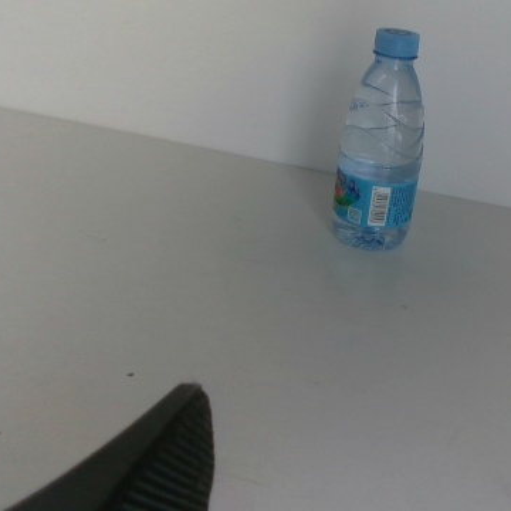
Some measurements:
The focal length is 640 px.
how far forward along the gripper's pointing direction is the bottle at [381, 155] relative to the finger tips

About 381 mm

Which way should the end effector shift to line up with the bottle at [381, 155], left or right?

Right

